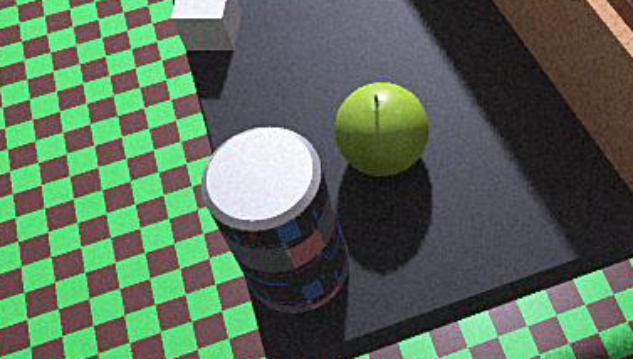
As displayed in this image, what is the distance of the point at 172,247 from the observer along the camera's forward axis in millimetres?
1396

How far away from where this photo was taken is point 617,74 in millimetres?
551

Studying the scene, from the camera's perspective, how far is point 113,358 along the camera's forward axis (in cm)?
132.3

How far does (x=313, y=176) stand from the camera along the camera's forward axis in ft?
1.683

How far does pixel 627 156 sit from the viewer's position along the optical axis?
591mm

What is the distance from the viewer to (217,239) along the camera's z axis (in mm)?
1391

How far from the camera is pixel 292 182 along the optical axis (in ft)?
1.682
